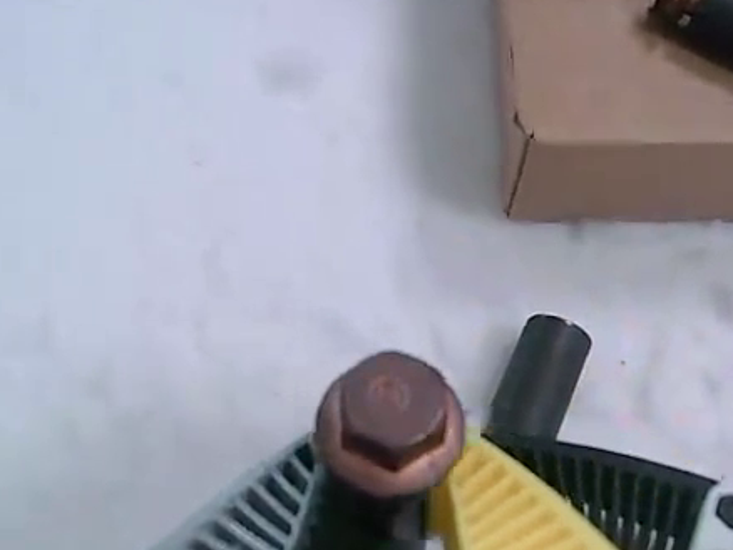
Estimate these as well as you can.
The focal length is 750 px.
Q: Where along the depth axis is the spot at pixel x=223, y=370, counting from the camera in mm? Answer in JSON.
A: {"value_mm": 195}
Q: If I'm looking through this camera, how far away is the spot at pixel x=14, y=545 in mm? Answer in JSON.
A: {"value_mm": 180}
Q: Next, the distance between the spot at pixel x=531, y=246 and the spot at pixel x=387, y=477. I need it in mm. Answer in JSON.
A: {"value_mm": 111}
